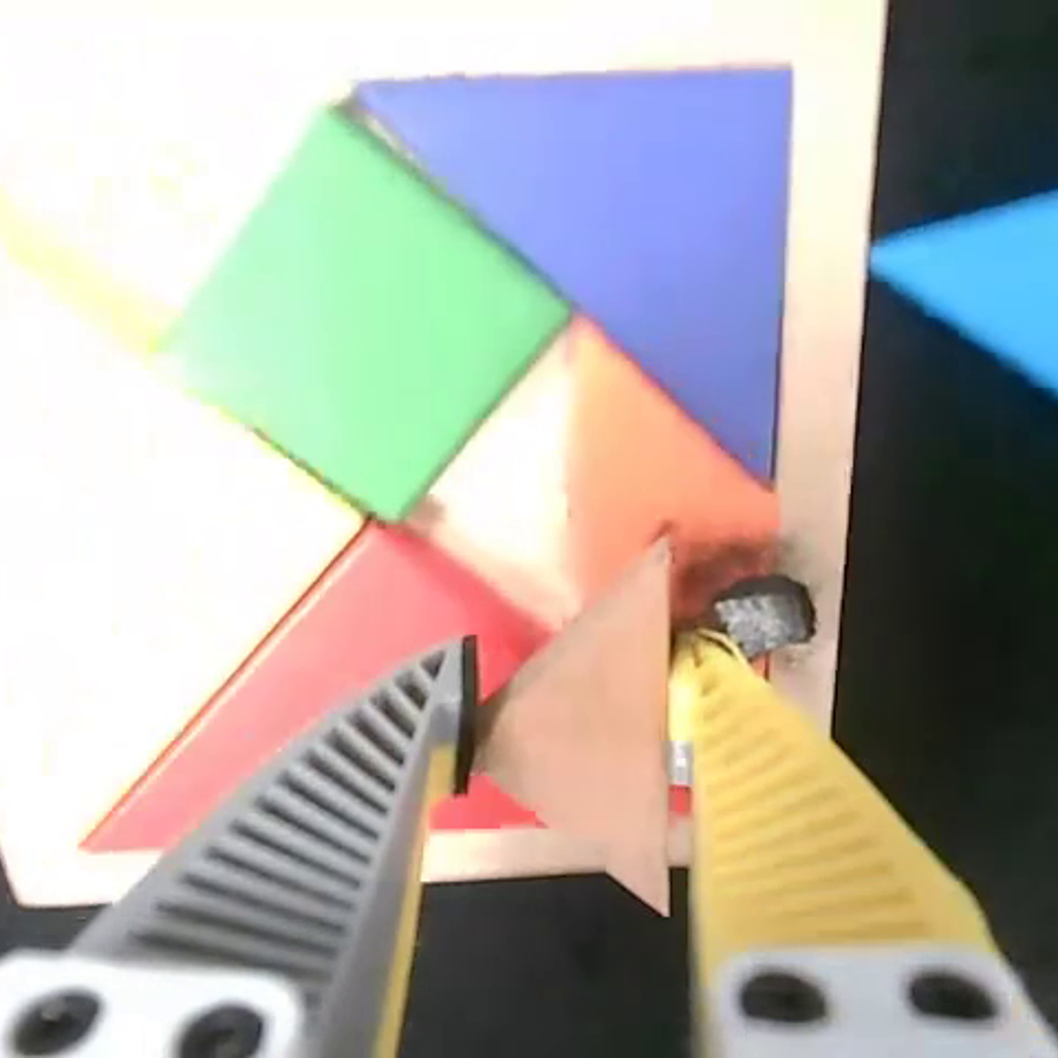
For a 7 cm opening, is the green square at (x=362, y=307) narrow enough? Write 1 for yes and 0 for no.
1
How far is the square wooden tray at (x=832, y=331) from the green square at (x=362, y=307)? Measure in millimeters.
Best guess: 55 mm.
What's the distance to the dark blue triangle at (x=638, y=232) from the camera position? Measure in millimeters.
I'd estimate 112 mm.
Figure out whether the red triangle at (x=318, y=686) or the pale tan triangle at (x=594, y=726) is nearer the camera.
Should be the pale tan triangle.
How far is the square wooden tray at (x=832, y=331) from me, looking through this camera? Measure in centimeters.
I'd say 11.8 cm.
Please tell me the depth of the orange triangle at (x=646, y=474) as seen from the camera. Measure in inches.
The depth is 5.0 in.
